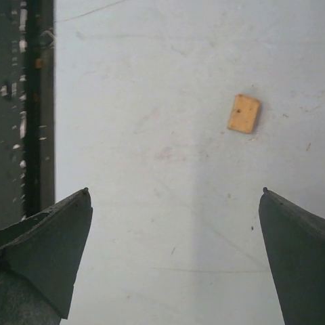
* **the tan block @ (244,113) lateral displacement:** Right: 6.2 centimeters.
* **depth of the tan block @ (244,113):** 26.5 centimeters.
